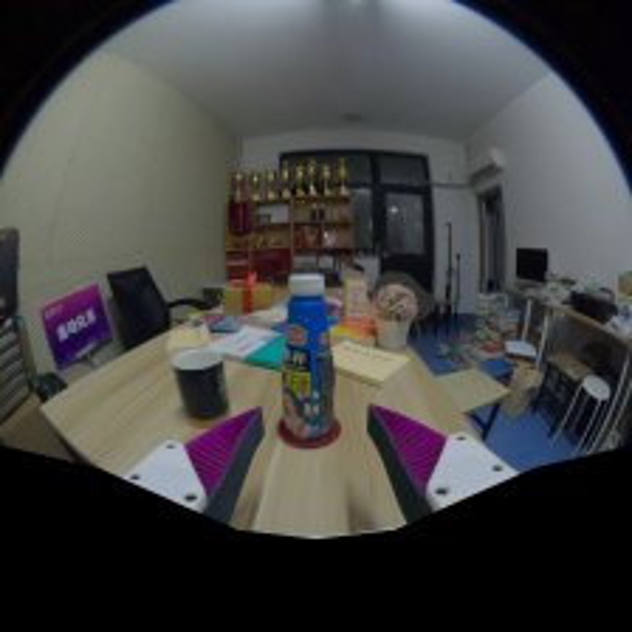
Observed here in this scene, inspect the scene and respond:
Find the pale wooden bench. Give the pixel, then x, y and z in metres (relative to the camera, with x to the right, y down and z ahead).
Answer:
(128, 402), at (-0.352, 0.163, 0.332)

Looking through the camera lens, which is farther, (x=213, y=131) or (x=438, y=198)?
(x=438, y=198)

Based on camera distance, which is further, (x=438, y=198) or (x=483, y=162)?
(x=438, y=198)

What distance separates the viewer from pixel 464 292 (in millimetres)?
3506

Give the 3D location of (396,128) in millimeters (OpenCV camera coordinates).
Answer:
(1219, -2880, 2829)

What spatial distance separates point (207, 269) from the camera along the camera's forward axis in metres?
2.90

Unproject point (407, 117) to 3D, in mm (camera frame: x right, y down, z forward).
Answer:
(1278, -2802, 2431)

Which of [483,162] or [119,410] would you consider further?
[483,162]

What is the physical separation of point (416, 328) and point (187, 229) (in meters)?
3.06

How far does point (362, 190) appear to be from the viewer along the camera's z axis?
3.33 metres

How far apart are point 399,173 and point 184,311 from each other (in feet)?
11.68

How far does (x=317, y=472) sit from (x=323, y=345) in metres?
0.15

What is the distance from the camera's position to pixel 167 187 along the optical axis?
1.88 metres

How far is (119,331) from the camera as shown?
56.73 inches

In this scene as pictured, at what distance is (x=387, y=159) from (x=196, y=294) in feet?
11.09

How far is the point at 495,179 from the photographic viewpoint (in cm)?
228.7

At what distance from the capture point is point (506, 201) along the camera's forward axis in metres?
2.17

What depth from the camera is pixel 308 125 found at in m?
2.90
